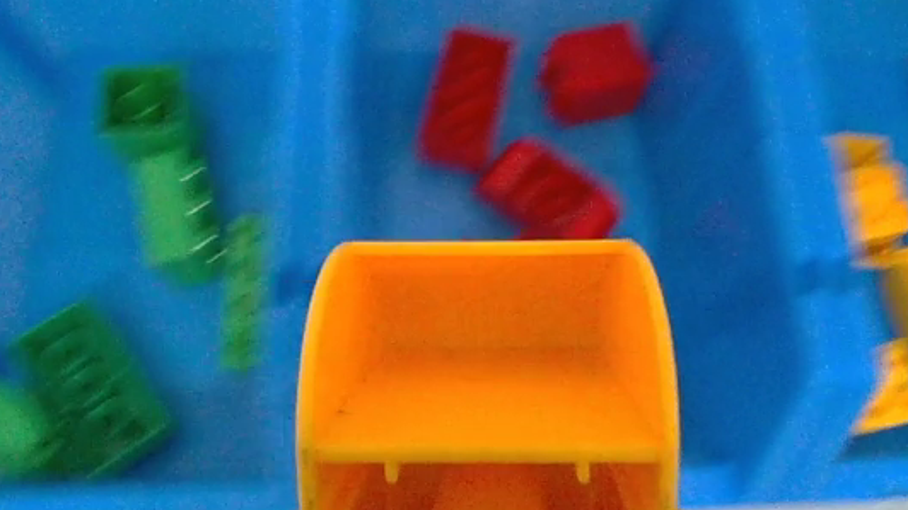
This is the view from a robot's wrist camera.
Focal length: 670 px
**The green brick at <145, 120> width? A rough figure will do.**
3cm

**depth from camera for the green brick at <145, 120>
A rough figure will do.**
28cm

